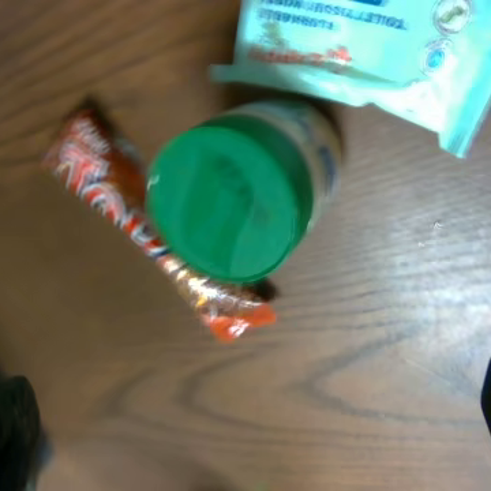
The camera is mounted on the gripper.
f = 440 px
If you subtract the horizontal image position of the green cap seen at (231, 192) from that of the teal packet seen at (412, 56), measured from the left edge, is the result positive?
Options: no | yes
yes
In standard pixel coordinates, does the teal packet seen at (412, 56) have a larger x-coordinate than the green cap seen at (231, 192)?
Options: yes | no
yes
